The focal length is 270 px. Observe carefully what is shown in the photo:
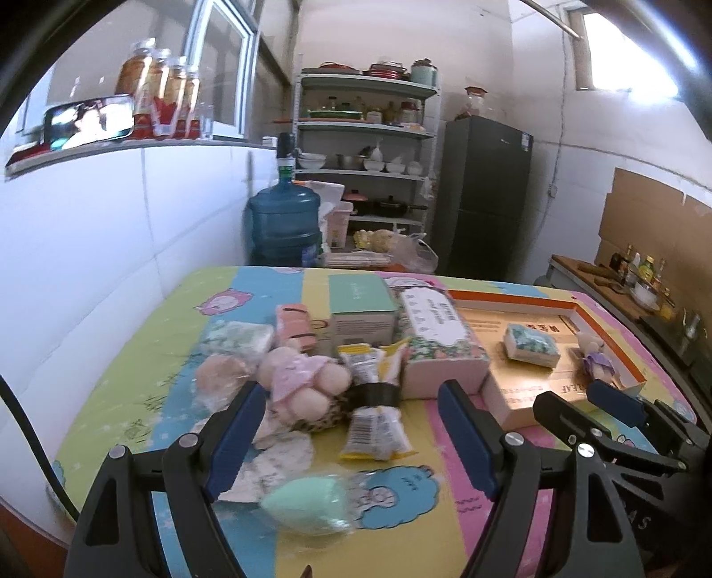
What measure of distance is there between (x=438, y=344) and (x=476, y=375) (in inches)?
2.03

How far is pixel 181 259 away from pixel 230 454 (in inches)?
20.32

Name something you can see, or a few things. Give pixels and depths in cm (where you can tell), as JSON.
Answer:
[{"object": "mint sponge", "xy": [307, 503], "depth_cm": 13.1}, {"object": "dark fridge", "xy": [485, 196], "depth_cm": 165.4}, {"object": "blue water jug", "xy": [285, 222]}, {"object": "green carton", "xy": [363, 309], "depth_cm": 26.3}, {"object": "pink plush bear", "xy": [303, 387], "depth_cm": 18.6}, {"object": "shelf rack", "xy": [365, 147], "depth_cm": 186.0}]

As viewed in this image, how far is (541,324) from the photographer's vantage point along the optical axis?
37.8 centimetres

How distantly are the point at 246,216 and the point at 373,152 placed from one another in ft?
3.969

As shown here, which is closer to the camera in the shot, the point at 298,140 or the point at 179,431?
the point at 179,431

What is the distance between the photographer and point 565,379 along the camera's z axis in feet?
0.881

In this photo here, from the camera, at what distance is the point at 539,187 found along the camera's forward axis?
5.341 ft

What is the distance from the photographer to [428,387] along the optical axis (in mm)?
241

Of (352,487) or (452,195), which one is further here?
(452,195)

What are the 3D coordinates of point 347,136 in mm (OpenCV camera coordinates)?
(-48, -1350, 1810)

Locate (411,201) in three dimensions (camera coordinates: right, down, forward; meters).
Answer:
(0.464, -0.874, 2.022)

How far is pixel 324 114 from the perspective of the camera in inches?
58.86

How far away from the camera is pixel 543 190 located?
159.6 centimetres

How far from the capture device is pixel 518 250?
197.9 centimetres

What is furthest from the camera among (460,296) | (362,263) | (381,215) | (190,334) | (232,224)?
(381,215)

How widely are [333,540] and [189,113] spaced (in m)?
0.669

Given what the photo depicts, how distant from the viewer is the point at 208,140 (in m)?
0.491
